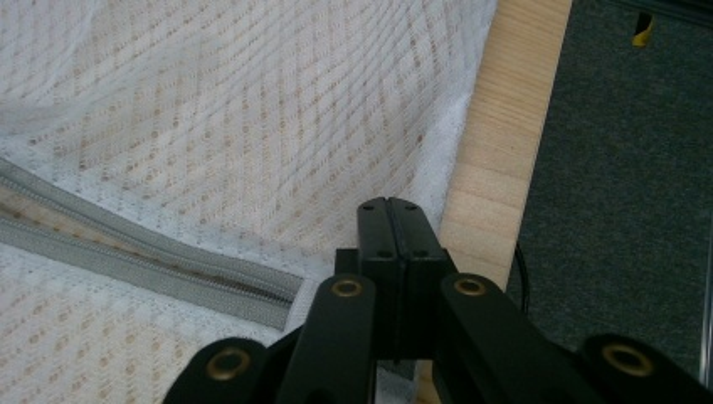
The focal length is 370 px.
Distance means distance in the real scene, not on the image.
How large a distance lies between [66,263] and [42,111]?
0.06 meters

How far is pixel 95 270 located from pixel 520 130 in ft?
0.56

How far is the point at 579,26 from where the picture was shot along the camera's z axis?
977 millimetres

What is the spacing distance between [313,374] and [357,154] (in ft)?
0.32

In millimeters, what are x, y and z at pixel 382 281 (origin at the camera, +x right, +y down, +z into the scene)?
(6, 17, 76)

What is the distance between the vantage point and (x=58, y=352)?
0.12m

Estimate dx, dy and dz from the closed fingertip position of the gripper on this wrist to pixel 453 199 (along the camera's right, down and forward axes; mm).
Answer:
(24, -7, 13)

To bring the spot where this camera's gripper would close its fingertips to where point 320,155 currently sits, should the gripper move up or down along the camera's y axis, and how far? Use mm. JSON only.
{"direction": "up", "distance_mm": 24}

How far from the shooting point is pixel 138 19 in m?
0.15

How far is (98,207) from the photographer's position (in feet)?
0.44

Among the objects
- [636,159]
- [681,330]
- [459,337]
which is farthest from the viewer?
[636,159]

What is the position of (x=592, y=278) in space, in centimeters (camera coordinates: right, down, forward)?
(51.3, 16.7, 78.7)

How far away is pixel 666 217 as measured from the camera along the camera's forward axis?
833 mm

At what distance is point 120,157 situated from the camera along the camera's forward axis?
0.14 meters

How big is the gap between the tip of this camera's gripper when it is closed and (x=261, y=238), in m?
0.04

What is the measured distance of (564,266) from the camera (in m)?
0.79

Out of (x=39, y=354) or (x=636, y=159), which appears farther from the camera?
(x=636, y=159)

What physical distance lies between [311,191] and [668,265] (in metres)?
0.99

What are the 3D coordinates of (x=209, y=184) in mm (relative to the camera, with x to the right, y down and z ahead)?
(-56, -7, 140)

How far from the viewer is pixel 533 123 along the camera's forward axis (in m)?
0.15

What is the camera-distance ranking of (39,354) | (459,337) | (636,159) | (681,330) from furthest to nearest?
(636,159) → (681,330) → (39,354) → (459,337)

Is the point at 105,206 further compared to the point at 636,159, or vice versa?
the point at 636,159

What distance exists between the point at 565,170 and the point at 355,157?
34.32 inches

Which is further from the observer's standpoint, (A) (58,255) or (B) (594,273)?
(B) (594,273)

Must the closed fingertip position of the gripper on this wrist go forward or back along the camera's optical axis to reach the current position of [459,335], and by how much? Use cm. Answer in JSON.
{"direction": "back", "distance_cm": 5.1}

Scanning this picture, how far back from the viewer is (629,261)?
0.80 meters

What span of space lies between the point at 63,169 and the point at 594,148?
1009mm
